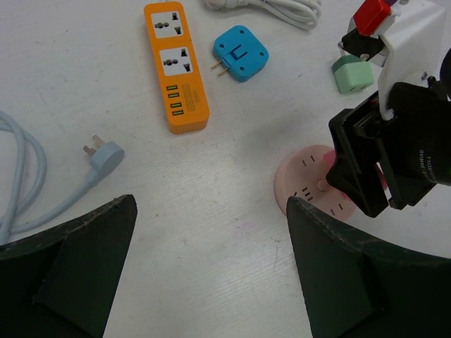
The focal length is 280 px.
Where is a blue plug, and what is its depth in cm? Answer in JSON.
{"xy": [238, 51], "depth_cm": 35.8}
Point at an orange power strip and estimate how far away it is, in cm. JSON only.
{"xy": [170, 36], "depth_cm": 33.0}
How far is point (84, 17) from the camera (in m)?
0.35
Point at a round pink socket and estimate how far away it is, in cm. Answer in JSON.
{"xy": [301, 172], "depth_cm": 32.8}
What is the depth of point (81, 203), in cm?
31.2
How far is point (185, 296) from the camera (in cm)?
31.2
